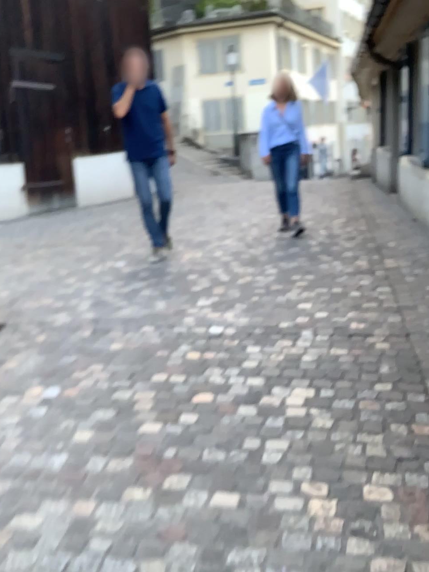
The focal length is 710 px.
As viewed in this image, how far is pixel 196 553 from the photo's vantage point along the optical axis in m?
2.19

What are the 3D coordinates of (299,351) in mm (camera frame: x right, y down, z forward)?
(448, 347, 3775)

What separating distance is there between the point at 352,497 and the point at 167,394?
1.16m

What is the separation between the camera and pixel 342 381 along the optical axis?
335 centimetres

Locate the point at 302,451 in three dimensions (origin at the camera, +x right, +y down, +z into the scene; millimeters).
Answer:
(338, 632, 2750)

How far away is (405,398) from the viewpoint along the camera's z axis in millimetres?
3125

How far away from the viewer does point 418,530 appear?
2.23 meters

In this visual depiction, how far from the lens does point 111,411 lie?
3.19 metres

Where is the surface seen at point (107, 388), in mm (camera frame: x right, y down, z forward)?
(-515, 491, 3441)

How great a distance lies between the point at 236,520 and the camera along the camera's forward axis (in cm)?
234

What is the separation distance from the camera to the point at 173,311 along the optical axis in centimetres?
458

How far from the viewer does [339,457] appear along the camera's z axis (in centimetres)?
268

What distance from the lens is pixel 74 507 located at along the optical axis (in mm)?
2471
